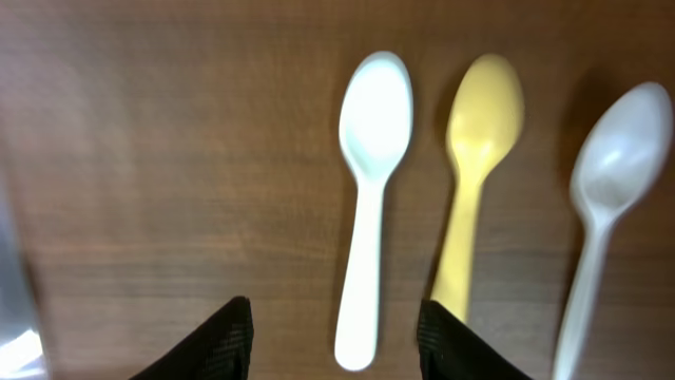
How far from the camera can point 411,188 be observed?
0.172m

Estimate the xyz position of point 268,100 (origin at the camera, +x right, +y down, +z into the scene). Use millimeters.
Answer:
(-31, -42, 162)

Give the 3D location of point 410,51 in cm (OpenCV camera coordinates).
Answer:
(3.6, -6.4, 15.9)

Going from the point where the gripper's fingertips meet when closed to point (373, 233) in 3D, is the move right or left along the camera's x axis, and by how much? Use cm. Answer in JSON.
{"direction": "right", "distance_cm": 2.0}

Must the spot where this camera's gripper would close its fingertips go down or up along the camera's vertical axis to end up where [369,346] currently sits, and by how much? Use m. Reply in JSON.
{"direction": "down", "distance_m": 0.049}

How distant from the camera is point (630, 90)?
0.166 m

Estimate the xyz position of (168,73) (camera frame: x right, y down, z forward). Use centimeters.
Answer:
(-7.7, -5.4, 15.8)

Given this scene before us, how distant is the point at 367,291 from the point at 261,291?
2.20 inches

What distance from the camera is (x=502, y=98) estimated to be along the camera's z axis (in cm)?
15.3

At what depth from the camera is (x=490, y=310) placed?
0.186 m

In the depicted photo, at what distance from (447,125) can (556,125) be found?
5.5cm

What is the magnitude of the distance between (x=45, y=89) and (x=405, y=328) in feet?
0.703

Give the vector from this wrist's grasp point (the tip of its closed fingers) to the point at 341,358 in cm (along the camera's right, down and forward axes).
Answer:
(0.4, 5.6, 8.8)

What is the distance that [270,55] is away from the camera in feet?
0.518

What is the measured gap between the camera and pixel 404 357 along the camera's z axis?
19.0 centimetres

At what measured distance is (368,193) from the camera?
16.4 cm

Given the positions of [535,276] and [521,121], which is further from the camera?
[535,276]

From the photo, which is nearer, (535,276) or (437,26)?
(437,26)

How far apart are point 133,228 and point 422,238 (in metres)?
0.147

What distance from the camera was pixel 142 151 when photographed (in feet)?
0.539

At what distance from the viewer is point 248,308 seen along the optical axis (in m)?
0.090

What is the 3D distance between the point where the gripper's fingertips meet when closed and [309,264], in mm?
84

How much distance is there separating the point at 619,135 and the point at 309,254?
155mm

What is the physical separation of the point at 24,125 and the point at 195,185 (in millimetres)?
83
